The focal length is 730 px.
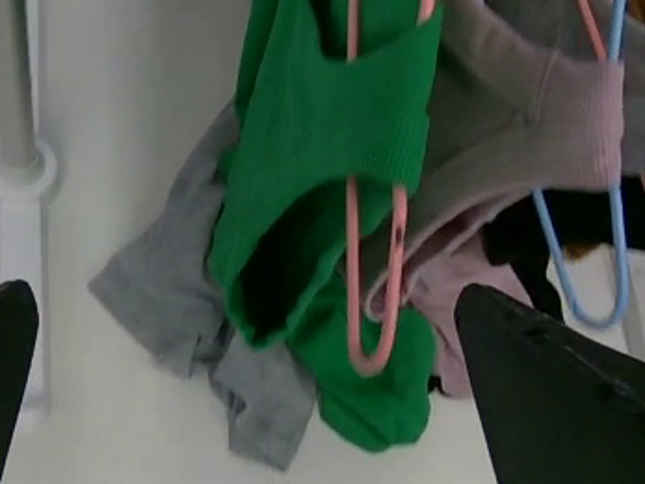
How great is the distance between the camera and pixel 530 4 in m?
0.39

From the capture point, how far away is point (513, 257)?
534 mm

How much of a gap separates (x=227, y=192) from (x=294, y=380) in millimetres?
147

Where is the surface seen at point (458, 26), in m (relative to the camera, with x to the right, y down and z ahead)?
(0.058, -0.092, 0.312)

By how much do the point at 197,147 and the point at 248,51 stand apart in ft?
0.32

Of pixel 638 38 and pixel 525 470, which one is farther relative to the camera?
pixel 638 38

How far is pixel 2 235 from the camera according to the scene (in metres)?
0.50

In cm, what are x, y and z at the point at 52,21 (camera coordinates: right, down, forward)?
(-23.1, -18.9, 59.6)

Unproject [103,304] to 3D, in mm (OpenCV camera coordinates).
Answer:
(-163, 46, 527)

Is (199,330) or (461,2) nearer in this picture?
(461,2)

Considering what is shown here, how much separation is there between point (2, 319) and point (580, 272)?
604 mm

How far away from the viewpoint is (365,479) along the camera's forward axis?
1.778 ft

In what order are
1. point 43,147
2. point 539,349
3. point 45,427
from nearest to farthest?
1. point 539,349
2. point 45,427
3. point 43,147

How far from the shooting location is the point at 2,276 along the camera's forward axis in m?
0.49

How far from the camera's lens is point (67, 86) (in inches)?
22.79

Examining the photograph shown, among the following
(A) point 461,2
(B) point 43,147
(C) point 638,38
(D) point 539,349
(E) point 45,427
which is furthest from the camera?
(B) point 43,147

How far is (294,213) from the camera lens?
358 millimetres

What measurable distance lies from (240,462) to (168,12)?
1.272ft

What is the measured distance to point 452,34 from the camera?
317 millimetres

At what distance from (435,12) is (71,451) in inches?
15.57

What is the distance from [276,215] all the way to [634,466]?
0.863 ft

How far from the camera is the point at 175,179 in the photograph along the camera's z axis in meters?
0.57

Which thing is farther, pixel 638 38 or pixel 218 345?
pixel 218 345
